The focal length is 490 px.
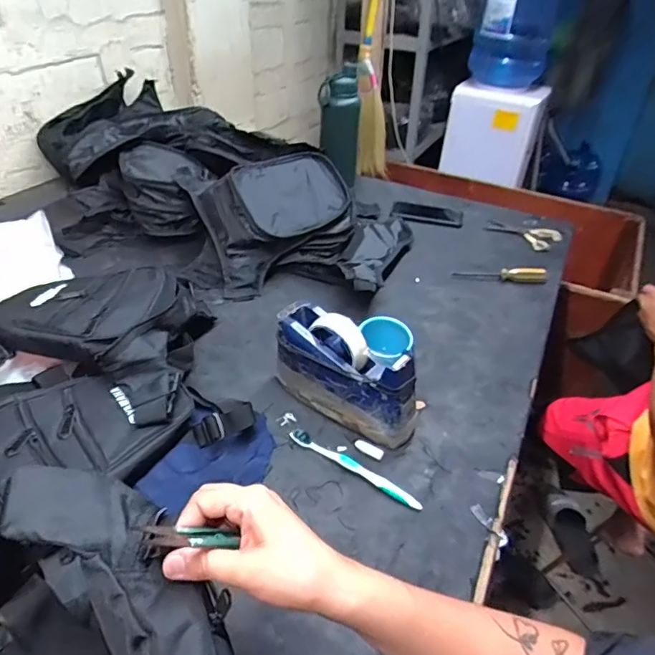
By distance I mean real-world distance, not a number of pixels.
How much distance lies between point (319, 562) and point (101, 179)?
0.949m

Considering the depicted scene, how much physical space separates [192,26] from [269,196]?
839mm

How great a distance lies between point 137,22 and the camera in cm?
132.3

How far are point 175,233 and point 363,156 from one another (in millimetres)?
1085

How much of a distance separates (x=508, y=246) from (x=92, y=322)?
2.750 ft

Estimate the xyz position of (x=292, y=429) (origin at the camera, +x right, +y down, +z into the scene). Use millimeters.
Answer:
(-46, 134, 644)

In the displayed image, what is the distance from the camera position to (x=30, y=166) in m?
1.201

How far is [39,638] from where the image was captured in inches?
14.53

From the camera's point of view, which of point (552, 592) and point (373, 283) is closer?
point (373, 283)

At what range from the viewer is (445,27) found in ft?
7.560

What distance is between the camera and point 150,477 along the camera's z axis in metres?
0.565

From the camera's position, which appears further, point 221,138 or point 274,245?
point 221,138

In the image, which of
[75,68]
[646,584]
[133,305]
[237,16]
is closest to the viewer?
[133,305]

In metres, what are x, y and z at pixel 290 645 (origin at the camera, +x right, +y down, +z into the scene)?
(-0.033, 0.284, 0.439)

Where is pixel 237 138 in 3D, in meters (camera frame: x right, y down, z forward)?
(-0.205, -0.431, 1.121)

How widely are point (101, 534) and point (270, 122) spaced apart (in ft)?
6.319

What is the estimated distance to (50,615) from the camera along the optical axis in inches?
15.03

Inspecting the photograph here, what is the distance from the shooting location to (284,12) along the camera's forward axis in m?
1.861

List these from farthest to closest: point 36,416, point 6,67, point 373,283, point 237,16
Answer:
point 237,16
point 6,67
point 373,283
point 36,416

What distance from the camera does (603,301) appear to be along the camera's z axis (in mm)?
1268

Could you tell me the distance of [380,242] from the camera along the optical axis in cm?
97.0

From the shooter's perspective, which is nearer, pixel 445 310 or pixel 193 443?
pixel 193 443

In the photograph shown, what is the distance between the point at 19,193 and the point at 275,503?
47.38 inches
